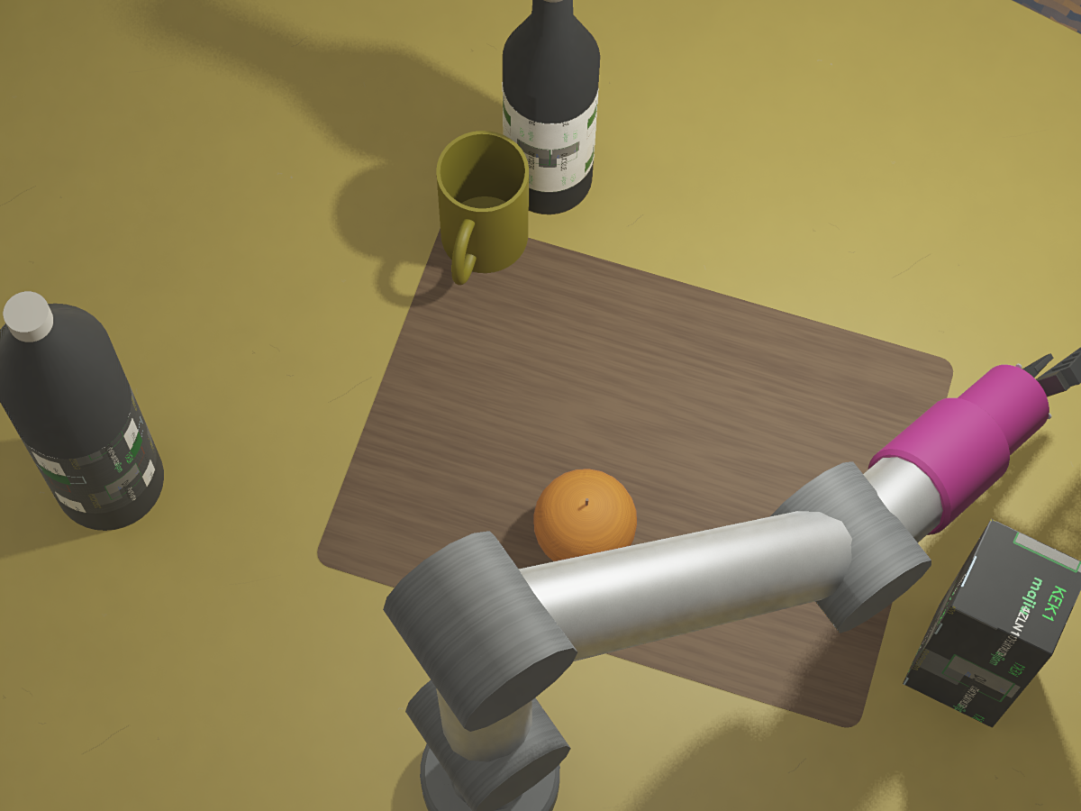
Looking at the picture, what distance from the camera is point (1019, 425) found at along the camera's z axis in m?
1.517

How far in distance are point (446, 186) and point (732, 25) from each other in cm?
32.0

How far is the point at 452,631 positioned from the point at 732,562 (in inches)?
8.58

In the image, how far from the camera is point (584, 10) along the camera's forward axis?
6.143 ft

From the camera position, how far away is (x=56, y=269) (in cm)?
176.8

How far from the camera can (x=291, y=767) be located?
5.269ft

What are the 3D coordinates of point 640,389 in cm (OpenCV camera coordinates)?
(8.2, -1.3, 173.0)

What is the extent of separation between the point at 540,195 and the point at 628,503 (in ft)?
0.958

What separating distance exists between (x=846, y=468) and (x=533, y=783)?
1.014 ft

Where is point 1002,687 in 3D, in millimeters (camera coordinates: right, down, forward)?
(335, 205, 1537)

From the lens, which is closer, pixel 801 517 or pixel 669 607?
pixel 669 607

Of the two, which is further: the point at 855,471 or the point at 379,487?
the point at 379,487

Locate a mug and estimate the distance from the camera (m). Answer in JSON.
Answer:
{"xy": [483, 184], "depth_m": 1.774}

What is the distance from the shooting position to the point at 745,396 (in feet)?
5.669

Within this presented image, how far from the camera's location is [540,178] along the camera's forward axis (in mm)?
1736

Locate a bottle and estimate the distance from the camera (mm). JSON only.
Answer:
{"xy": [77, 413], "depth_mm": 1471}

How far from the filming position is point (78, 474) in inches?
61.60

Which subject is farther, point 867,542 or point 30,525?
point 30,525

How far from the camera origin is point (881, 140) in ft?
5.984
